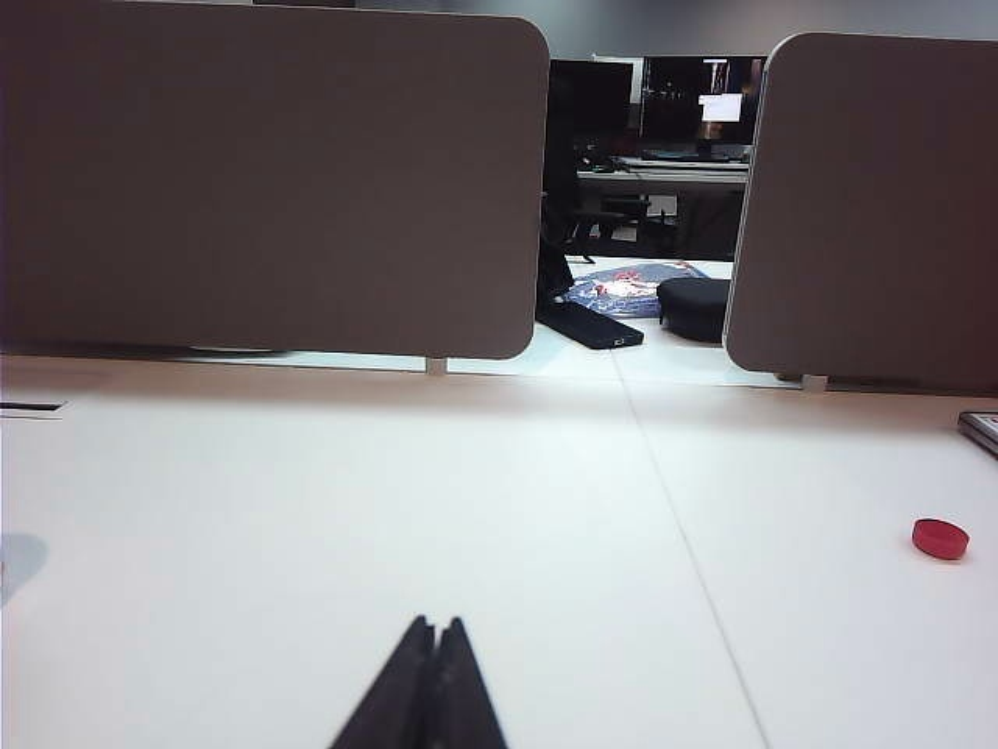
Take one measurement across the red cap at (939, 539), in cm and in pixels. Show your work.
Actual size ~ 2.6 cm
Edge pixels: (935, 557), (944, 520)
Size in pixels = sqrt((944 - 935)**2 + (557 - 520)**2) = 38 px
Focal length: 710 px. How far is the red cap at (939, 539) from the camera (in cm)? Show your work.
Distance from the camera = focal length * actual size / size in pixels = 710 * 2.6 / 38 = 48.6 cm
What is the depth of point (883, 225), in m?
0.667
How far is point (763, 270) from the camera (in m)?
0.690
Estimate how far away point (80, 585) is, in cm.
40.4
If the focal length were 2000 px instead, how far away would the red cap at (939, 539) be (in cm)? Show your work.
Distance from the camera = focal length * actual size / size in pixels = 2000 * 2.6 / 38 = 136.8 cm
